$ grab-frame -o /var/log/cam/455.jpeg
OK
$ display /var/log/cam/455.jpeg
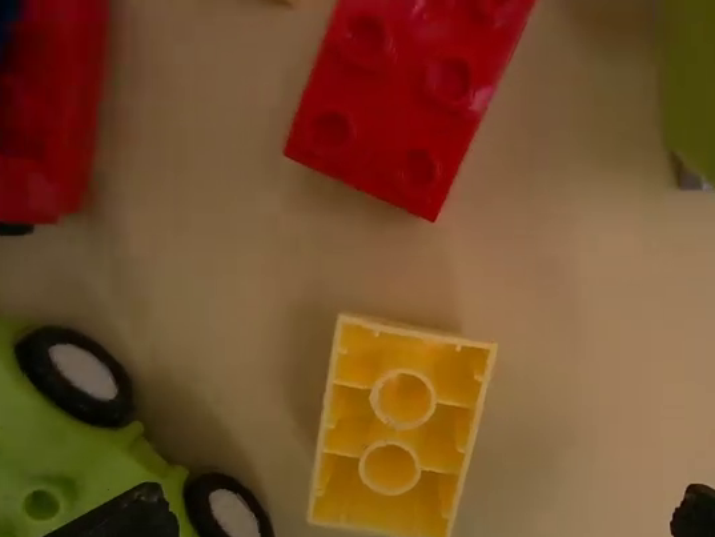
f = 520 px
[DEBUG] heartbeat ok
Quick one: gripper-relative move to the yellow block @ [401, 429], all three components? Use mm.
4 mm to the left, 4 mm up and 20 mm forward
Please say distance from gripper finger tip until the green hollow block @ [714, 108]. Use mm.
approx. 88 mm
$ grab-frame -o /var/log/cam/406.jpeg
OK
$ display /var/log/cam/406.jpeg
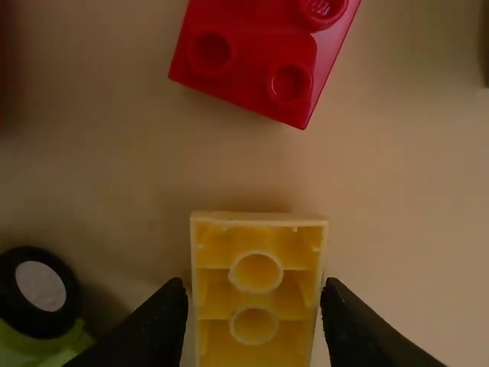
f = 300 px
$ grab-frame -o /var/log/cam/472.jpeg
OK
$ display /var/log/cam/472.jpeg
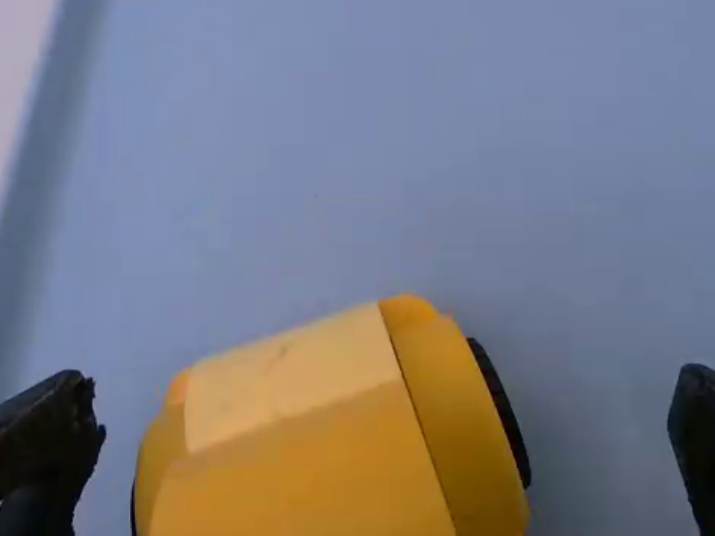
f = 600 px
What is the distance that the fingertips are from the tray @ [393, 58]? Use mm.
approx. 91 mm
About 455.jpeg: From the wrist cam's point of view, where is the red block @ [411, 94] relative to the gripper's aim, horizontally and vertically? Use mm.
2 mm to the left and 69 mm up
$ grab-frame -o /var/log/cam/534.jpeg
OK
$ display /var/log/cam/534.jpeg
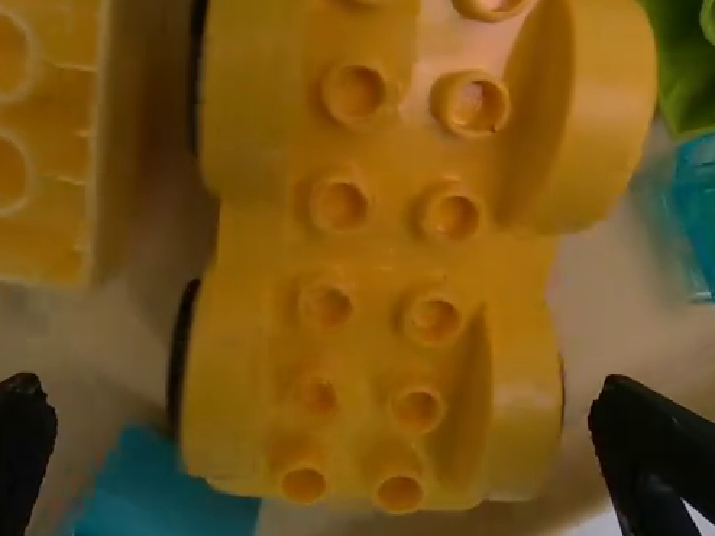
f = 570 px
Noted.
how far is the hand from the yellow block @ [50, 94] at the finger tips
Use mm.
approx. 64 mm
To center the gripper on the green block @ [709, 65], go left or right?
right
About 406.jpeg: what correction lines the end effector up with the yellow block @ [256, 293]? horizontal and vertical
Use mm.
1 mm to the right and 9 mm up
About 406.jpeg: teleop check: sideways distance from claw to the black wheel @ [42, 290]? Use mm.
58 mm to the left
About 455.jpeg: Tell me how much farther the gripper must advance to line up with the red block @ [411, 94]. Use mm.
approx. 34 mm
